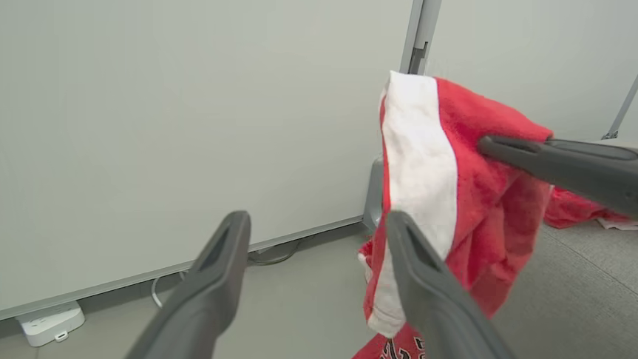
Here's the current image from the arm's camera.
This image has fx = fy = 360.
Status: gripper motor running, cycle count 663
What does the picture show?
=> A close-up robot or gripper view shows a red and white cloth held up by a dark gripper, in front of a pale panel above a grey floor.
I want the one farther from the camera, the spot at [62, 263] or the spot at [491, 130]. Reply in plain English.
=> The spot at [62, 263] is deeper.
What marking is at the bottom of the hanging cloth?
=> There is dark lettering with a light outline on it.
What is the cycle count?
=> The cycle count is 663.
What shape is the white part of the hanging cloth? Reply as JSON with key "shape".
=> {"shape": "long band"}
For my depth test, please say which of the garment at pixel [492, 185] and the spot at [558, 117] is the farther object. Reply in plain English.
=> The spot at [558, 117] is more distant.
